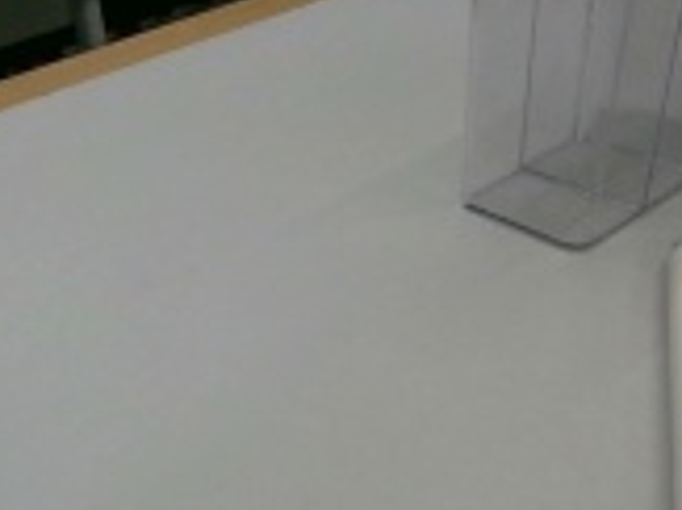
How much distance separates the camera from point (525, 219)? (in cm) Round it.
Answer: 37
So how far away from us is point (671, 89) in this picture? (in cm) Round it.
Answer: 36
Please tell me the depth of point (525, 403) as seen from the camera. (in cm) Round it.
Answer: 29
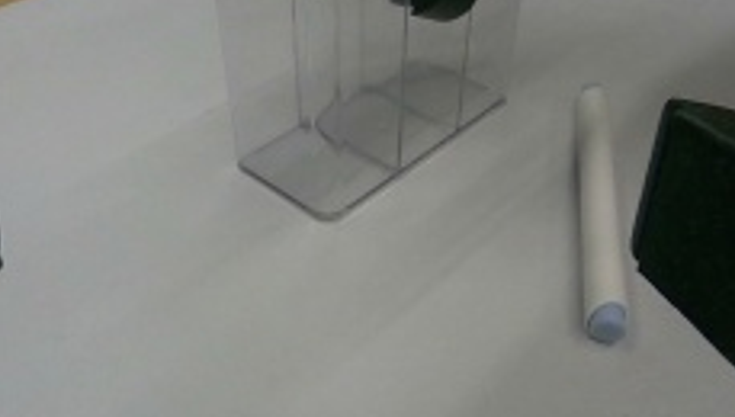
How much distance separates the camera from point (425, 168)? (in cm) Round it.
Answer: 31
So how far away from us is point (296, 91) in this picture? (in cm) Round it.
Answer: 25
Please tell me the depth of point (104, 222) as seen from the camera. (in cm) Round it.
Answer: 28
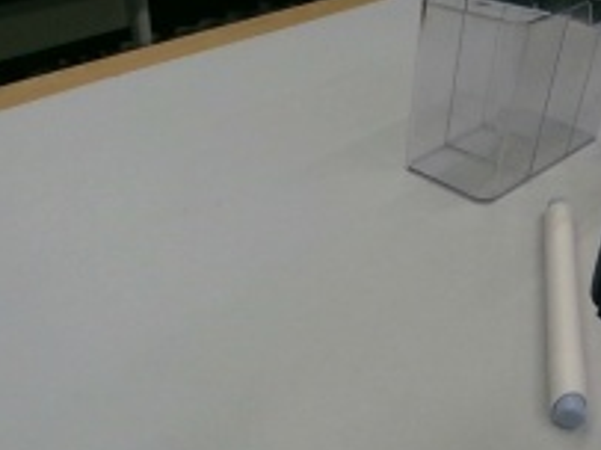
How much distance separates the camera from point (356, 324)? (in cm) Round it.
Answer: 29
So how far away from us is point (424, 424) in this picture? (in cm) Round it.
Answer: 24
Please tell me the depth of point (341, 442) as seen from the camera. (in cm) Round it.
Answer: 23
